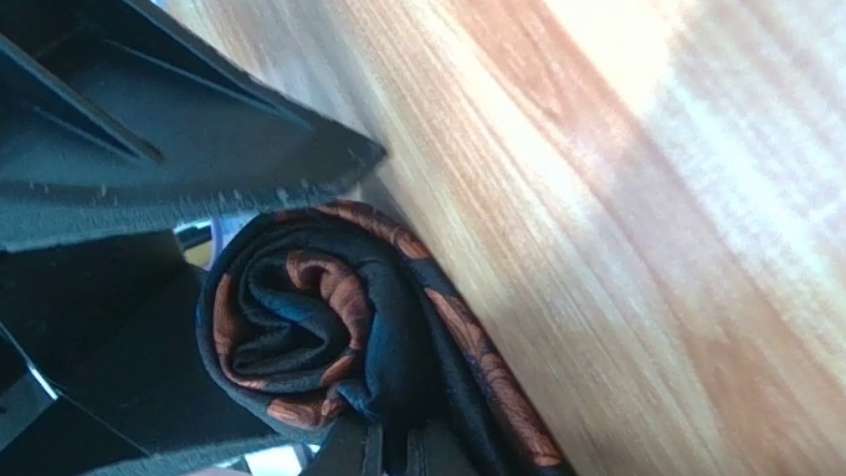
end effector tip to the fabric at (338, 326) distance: 1 inch
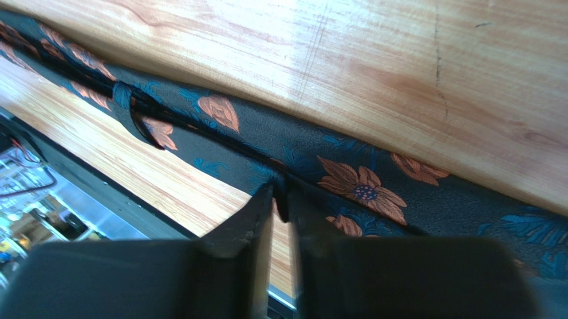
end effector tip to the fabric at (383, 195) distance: 2 inches
